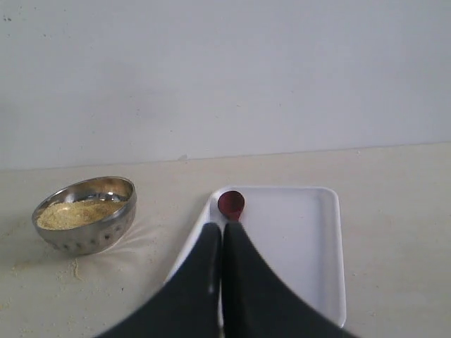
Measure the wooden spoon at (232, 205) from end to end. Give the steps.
Actual size ≈ 4.4 cm
Edge pixels: (217, 200), (243, 209)
Size in the image = √((243 − 217)² + (209 − 200)²) = 28 px
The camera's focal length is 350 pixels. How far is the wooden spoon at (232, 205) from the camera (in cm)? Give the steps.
Distance = focal length × actual size ÷ size in the image = 350 × 4.4 ÷ 28 = 55.0 cm
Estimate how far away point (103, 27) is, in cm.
63.4
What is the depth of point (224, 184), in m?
0.622
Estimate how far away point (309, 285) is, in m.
0.384
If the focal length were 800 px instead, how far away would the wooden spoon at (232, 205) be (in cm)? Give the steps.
Distance = focal length × actual size ÷ size in the image = 800 × 4.4 ÷ 28 = 125.7 cm
